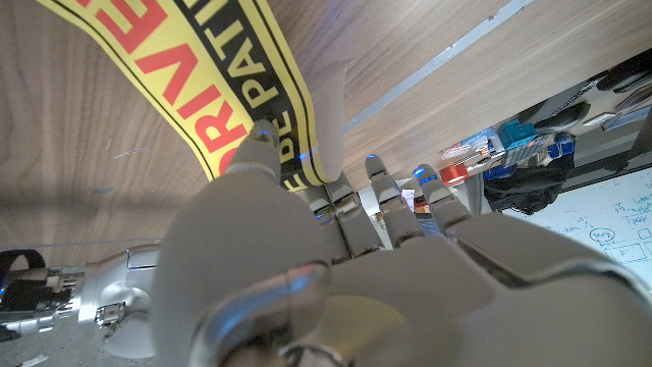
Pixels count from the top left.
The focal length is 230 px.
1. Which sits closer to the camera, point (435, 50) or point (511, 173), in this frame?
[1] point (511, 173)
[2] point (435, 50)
2
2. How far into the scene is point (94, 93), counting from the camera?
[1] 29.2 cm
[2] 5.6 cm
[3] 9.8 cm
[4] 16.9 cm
4
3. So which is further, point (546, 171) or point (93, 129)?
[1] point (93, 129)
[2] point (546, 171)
2
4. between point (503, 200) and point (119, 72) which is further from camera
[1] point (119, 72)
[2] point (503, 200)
2
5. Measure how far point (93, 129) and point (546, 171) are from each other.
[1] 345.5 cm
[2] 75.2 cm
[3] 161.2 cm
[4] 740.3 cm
3
